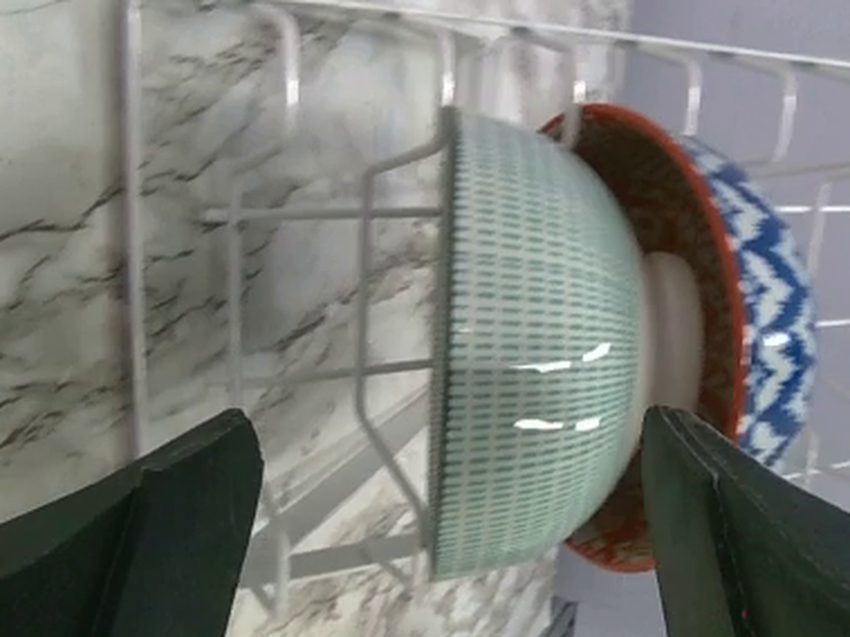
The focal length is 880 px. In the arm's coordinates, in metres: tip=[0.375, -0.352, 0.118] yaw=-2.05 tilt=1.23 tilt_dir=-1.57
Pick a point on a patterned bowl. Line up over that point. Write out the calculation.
Patterned bowl: pixel (689, 202)
Going straight down, the gripper lands at: (2, 333)
Error right in the picture ≈ 0.064 m
Error up in the picture ≈ 0.024 m
Picture right, in the arm's axes = (cos(yaw), sin(yaw)) = (cos(-2.05), sin(-2.05)) = (-0.461, -0.887)
Picture up, in the arm's axes = (-sin(yaw), cos(yaw)) = (0.887, -0.461)
Move = error right × picture right + error up × picture up = 0.064 × (-0.461, -0.887) + 0.024 × (0.887, -0.461) = (-0.008, -0.068) m
Goal = tip + move = (0.375, -0.352) + (-0.008, -0.068) = (0.367, -0.420) m
Distance to move = √((-0.008)² + (-0.068)²) = 0.068 m
Lined up to begin with (within 0.02 m)? 0.068 ≥ 0.02, so no
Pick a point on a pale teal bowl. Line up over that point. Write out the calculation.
Pale teal bowl: pixel (539, 382)
Going straight down, the gripper lands at: (2, 333)
Error right in the picture ≈ 0.021 m
Error up in the picture ≈ 0.000 m
Picture right, in the arm's axes = (cos(yaw), sin(yaw)) = (cos(-2.05), sin(-2.05)) = (-0.461, -0.887)
Picture up, in the arm's axes = (-sin(yaw), cos(yaw)) = (0.887, -0.461)
Move = error right × picture right + error up × picture up = 0.021 × (-0.461, -0.887) + 0.000 × (0.887, -0.461) = (-0.010, -0.019) m
Goal = tip + move = (0.375, -0.352) + (-0.010, -0.019) = (0.365, -0.371) m
Distance to move = √((-0.010)² + (-0.019)²) = 0.021 m
Lined up to begin with (within 0.02 m)? 0.021 ≥ 0.02, so no
